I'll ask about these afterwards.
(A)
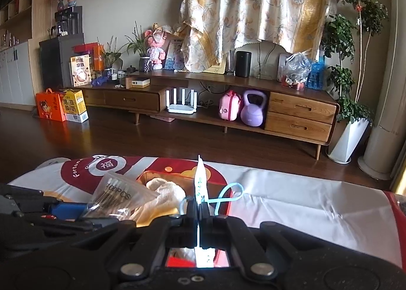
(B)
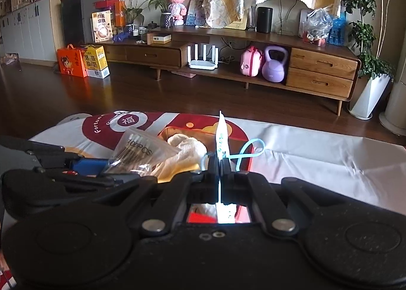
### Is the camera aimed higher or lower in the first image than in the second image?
higher

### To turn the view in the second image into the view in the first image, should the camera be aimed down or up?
up

